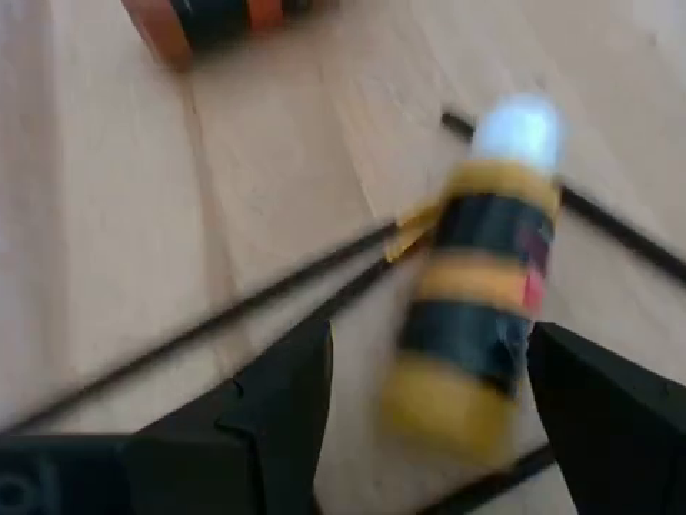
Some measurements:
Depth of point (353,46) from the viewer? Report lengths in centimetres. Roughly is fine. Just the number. 18
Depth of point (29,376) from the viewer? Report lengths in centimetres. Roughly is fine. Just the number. 13
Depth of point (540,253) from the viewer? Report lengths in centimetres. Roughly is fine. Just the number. 11
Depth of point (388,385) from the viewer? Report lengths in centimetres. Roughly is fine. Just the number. 10
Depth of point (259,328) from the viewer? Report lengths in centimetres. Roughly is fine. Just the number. 13
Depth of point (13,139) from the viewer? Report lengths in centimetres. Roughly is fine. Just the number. 16
